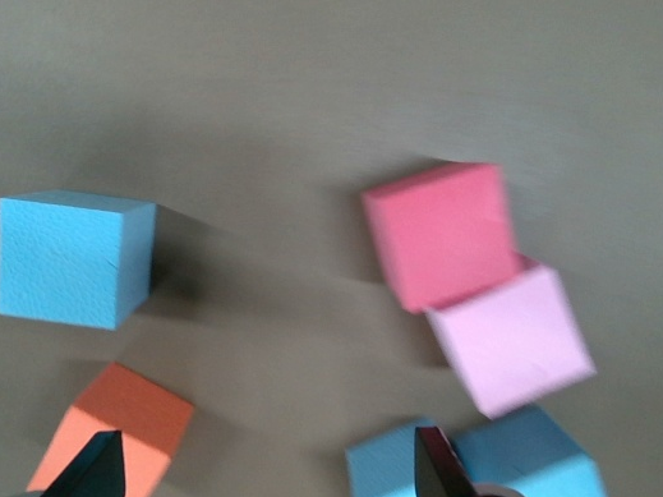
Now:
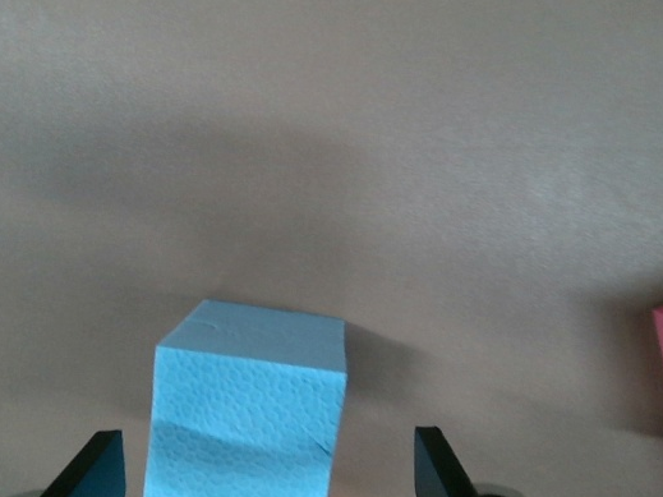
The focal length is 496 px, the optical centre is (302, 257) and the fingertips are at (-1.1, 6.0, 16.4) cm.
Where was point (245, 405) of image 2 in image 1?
[60, 236]
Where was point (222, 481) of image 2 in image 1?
[47, 287]
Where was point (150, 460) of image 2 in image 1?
out of view
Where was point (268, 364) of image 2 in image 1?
[73, 208]
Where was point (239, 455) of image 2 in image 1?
[57, 269]
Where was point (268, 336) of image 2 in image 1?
[87, 202]
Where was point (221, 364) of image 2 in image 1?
[43, 209]
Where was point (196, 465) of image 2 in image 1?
[29, 277]
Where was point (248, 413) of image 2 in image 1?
[62, 241]
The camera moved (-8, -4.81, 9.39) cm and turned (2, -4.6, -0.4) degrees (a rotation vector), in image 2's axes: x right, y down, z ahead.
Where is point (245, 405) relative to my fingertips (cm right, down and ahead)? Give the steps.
Match in image 1: (60, 236)
Lens distortion: small
Corrected for the turn = (60, 236) rotated by (-2, 4.6, 0.4) degrees = (108, 252)
Disparity in y = 252 - 405 = -153 px
Pixels from centre = 252 - 257 = -5 px
Depth = (focal length * move down - pixels from centre * move ahead) / disparity = (496 * (-4.81) - (-5) * 9.39) / (-153) = (-2385.76 - (-46.95)) / (-153) = -2338.81 / (-153) = 15.3 cm
Right of the camera = (x - centre x) * depth / focal length = (245 - 302) * 15.3 / 496 = -1.8 cm
Down from the camera = (y - centre y) * depth / focal length = (405 - 257) * 15.3 / 496 = 4.6 cm
From the fingertips = (right, down, depth) - fingertips = (-1.8, 4.6, 15.3) - (-1.1, 6.0, 16.4) = (-0.7, -1.4, -1.1) cm
Is that point where the fingertips would close? maybe
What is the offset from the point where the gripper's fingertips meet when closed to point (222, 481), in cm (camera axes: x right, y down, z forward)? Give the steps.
Match in image 1: (47, 287)
Lens distortion: small
Corrected for the turn = (47, 287) rotated by (-2, 4.6, 0.4) degrees = (95, 301)
Disparity in y = 301 - 481 = -180 px
Pixels from centre = 301 - 257 = 44 px
Depth = (focal length * move down - pixels from centre * move ahead) / disparity = (496 * (-4.81) - 44 * 9.39) / (-180) = (-2385.76 - 413.16) / (-180) = -2798.92 / (-180) = 15.5 cm
Right of the camera = (x - centre x) * depth / focal length = (222 - 302) * 15.5 / 496 = -2.5 cm
Down from the camera = (y - centre y) * depth / focal length = (481 - 257) * 15.5 / 496 = 7.0 cm
From the fingertips = (right, down, depth) - fingertips = (-2.5, 7.0, 15.5) - (-1.1, 6.0, 16.4) = (-1.4, 1.0, -0.9) cm
Is that point where the fingertips would close? yes
